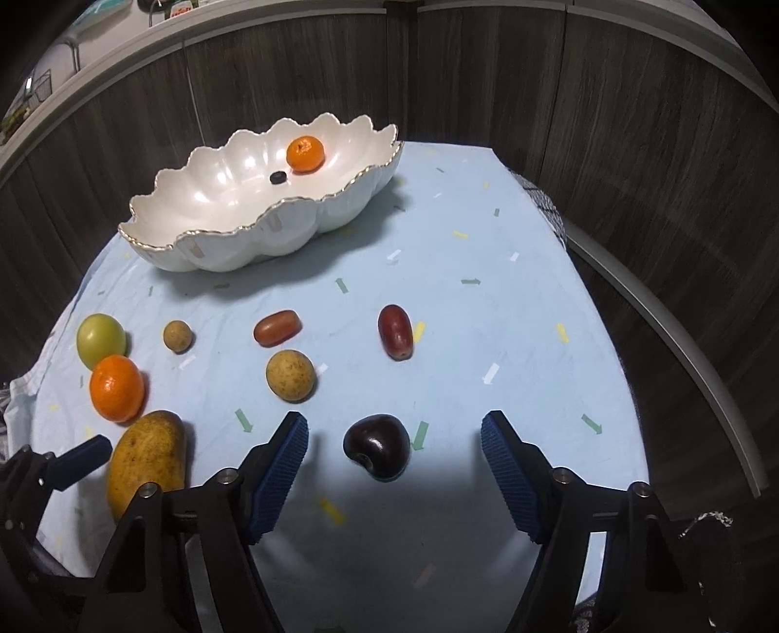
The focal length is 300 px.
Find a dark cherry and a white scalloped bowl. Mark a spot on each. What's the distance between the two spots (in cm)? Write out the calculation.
Dark cherry: at (377, 442), depth ≈ 12.0 cm
White scalloped bowl: at (214, 214), depth ≈ 27.5 cm
Gap in the image plane ≈ 26.6 cm
Depth gap = 27.5 - 12.0 = 15.5 cm
Straight-line distance = sqrt(gap in the image plane^2 + depth gap^2) = sqrt(26.6^2 + 15.5^2) = 30.8 cm
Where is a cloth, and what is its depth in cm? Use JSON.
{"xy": [428, 550], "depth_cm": 10.6}
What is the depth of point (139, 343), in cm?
17.6
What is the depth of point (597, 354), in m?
0.161
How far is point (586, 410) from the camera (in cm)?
14.1
